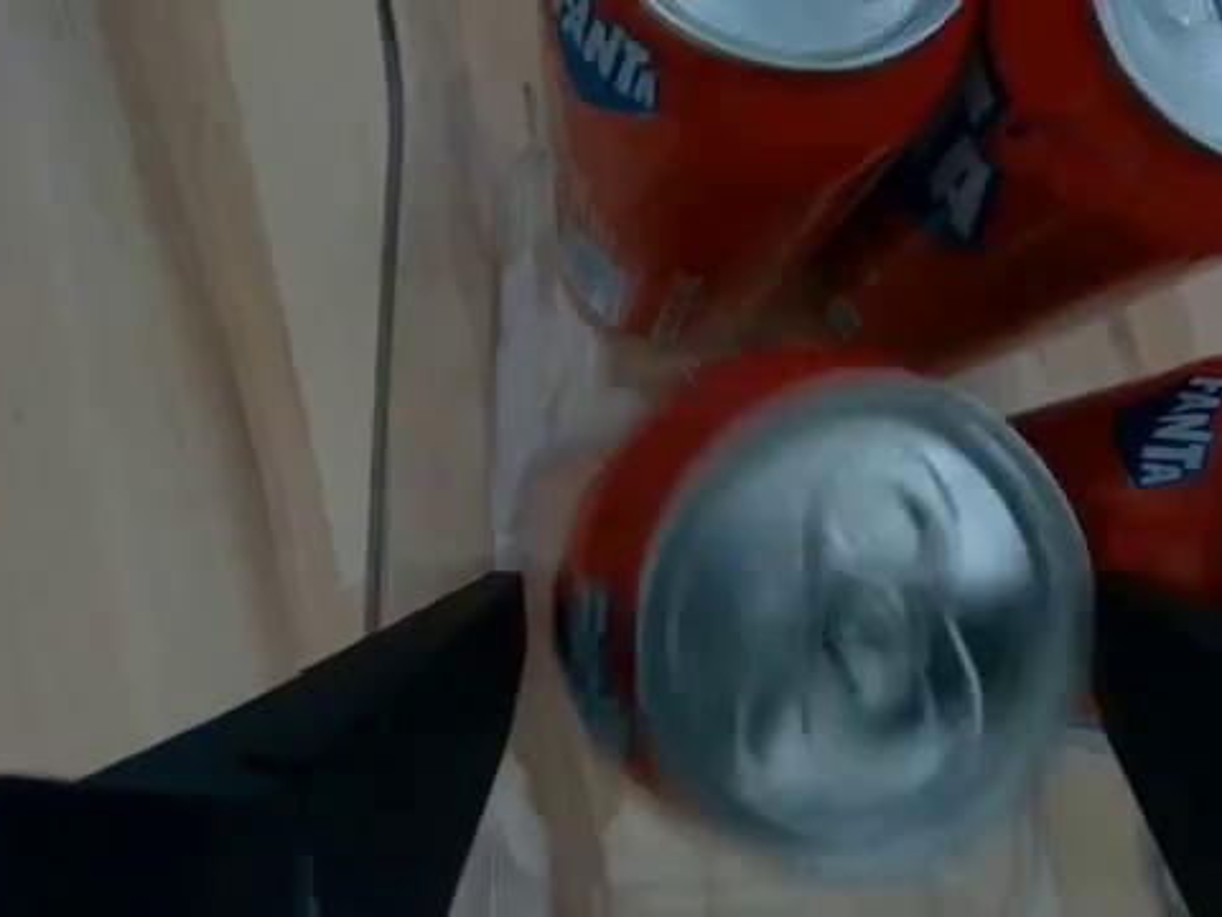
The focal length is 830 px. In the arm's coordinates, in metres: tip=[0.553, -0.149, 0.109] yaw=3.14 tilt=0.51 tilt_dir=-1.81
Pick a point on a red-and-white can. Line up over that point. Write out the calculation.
Red-and-white can: pixel (828, 574)
Going straight down, the gripper lands at: (784, 602)
Offset right in the picture: about -0.001 m
Offset up in the picture: about 0.003 m
Picture right, in the arm's axes = (cos(yaw), sin(yaw)) = (cos(3.14), sin(3.14)) = (-1.000, 0.002)
Picture up, in the arm's axes = (-sin(yaw), cos(yaw)) = (-0.002, -1.000)
Move = offset right * picture right + offset up * picture up = -0.001 * (-1.000, 0.002) + 0.003 * (-0.002, -1.000) = (0.001, -0.003) m
New position = tip + move = (0.553, -0.149) + (0.001, -0.003) = (0.554, -0.152) m
Distance to move = sqrt(0.001^2 + (-0.003)^2) = 0.003 m
Lined up before moving (within 0.02 m)? 0.003 < 0.02, so yes
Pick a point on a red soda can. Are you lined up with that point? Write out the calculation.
Red soda can: pixel (737, 103)
Going straight down, the gripper lands at: (784, 602)
Offset right in the picture: about -0.008 m
Offset up in the picture: about 0.063 m
Picture right, in the arm's axes = (cos(yaw), sin(yaw)) = (cos(3.14), sin(3.14)) = (-1.000, 0.002)
Picture up, in the arm's axes = (-sin(yaw), cos(yaw)) = (-0.002, -1.000)
Move = offset right * picture right + offset up * picture up = -0.008 * (-1.000, 0.002) + 0.063 * (-0.002, -1.000) = (0.008, -0.063) m
New position = tip + move = (0.553, -0.149) + (0.008, -0.063) = (0.561, -0.212) m
Distance to move = sqrt(0.008^2 + (-0.063)^2) = 0.064 m
Lined up (within 0.02 m)? 0.064 >= 0.02, so no
